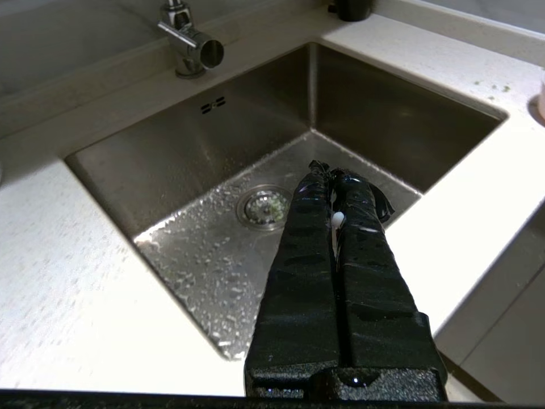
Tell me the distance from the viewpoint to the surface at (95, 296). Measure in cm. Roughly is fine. 37 cm.
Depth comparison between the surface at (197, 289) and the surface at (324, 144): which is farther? I'd go with the surface at (324, 144).
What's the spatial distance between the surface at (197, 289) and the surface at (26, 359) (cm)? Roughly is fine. Straight line: 31 cm.
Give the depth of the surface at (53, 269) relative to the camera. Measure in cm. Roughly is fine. 39 cm.
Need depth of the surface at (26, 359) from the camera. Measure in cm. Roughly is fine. The surface at (26, 359) sits about 33 cm away.
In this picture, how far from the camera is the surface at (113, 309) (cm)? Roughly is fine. About 35 cm.
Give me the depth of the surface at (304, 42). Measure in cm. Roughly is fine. Depth: 72 cm.
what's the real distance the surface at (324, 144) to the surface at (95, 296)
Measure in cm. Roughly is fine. roughly 59 cm
